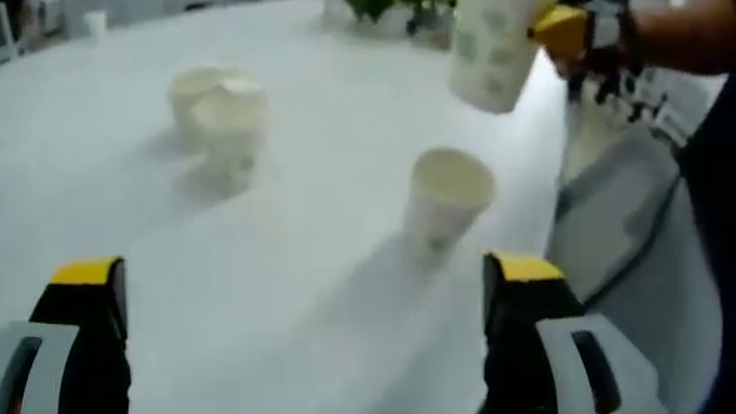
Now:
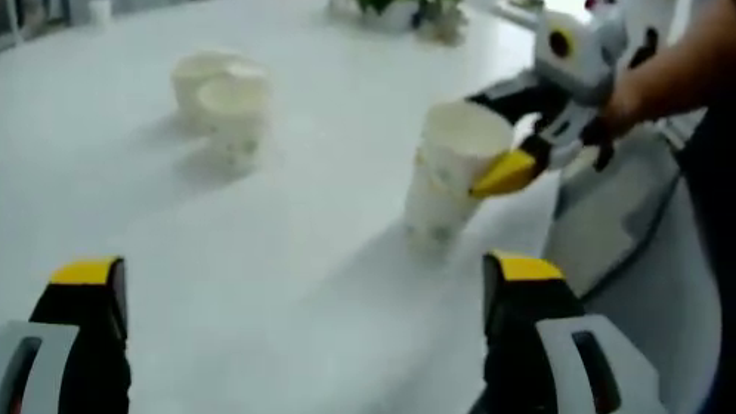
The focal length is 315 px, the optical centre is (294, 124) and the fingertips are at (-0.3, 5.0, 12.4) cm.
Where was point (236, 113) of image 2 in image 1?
[232, 130]
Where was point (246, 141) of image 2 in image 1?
[242, 158]
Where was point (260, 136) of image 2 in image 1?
[257, 153]
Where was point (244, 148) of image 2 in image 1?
[241, 165]
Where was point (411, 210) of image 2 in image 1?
[409, 222]
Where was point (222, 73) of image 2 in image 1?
[217, 88]
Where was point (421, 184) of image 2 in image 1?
[419, 195]
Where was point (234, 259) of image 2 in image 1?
[234, 275]
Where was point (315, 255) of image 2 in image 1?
[314, 269]
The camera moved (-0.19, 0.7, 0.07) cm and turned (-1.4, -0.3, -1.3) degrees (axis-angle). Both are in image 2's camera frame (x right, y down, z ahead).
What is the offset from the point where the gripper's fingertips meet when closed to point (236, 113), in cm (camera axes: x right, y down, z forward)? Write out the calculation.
In image 1: (232, 130)
Lens distortion: small
With the camera's turn undone = (232, 130) rotated by (1.4, 0.3, 1.3) degrees = (234, 121)
Parallax in y = 121 - 113 = 8 px, too small to triangulate
Depth by eye: about 28.3 cm
Right of the camera = (x - centre x) * depth / focal length = (236 - 294) * 28.3 / 315 = -5.2 cm
Down from the camera = (y - centre y) * depth / focal length = (113 - 124) * 28.3 / 315 = -1.0 cm
From the fingertips = (right, down, depth) - fingertips = (-5.2, -1.0, 28.3) - (-0.3, 5.0, 12.4) = (-4.9, -6.0, 15.9) cm
Between the fingers? no
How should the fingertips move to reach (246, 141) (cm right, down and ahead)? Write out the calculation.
In image 1: (242, 158)
Lens distortion: small
With the camera's turn undone = (242, 158) rotated by (1.4, 0.3, 1.3) degrees = (243, 149)
Parallax in y = 149 - 141 = 8 px, too small to triangulate
Depth by eye: about 30.3 cm
Right of the camera = (x - centre x) * depth / focal length = (246 - 294) * 30.3 / 315 = -4.6 cm
Down from the camera = (y - centre y) * depth / focal length = (141 - 124) * 30.3 / 315 = 1.6 cm
From the fingertips = (right, down, depth) - fingertips = (-4.6, 1.6, 30.3) - (-0.3, 5.0, 12.4) = (-4.3, -3.4, 17.9) cm
Between the fingers? no
